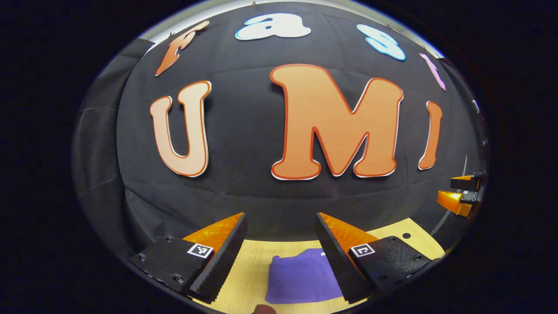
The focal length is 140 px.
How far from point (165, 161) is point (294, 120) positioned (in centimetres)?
46.2

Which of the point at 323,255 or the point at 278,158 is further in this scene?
the point at 323,255

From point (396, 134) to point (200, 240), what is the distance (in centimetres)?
47.6

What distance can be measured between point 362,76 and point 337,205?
1.477 ft

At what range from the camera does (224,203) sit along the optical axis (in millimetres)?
422

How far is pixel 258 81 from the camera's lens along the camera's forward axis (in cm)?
28.1

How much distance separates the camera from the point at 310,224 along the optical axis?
449mm

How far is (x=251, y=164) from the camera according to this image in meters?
0.36

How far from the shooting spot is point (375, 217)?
444 mm

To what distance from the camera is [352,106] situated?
285 mm

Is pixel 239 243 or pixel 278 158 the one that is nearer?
pixel 239 243

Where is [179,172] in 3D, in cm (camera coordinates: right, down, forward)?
(-34.0, 4.3, 38.6)

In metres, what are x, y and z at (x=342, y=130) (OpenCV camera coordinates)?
(0.151, -0.086, 0.301)

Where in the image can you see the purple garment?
(301, 279)

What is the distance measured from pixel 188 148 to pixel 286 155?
28.7 cm

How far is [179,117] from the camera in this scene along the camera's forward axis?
32.5 cm

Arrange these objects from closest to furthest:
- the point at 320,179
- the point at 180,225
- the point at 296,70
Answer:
the point at 296,70 → the point at 320,179 → the point at 180,225

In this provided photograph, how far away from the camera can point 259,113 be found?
0.31 m

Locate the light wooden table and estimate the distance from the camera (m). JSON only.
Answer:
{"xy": [253, 266], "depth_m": 0.383}
